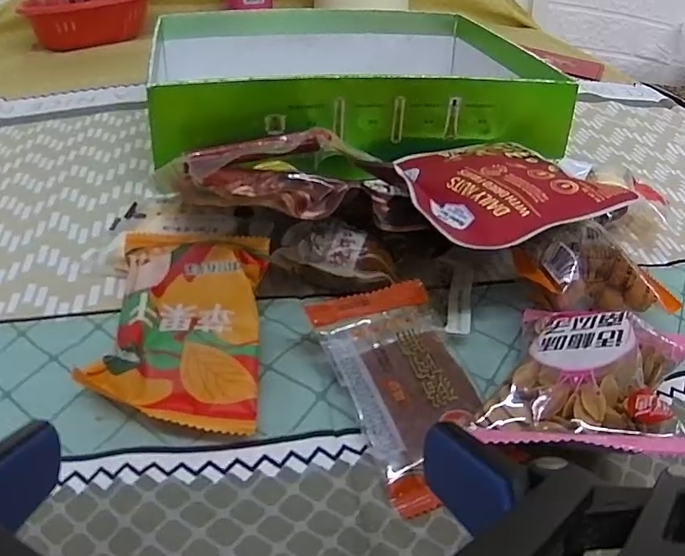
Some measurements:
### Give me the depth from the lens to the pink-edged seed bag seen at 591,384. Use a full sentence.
The pink-edged seed bag seen at 591,384 appears at a camera distance of 198 millimetres.

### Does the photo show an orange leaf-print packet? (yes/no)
yes

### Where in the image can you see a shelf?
I don't see the shelf anywhere in the frame.

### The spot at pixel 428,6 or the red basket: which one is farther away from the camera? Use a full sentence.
In terms of distance to the camera, between the spot at pixel 428,6 and the red basket the larger belongs to the spot at pixel 428,6.

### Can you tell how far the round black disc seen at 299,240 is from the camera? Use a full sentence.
I'd need a view that shows the round black disc, and this one doesn't.

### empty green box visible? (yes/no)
yes

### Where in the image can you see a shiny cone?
I'd need a view that shows the shiny cone, and this one doesn't.

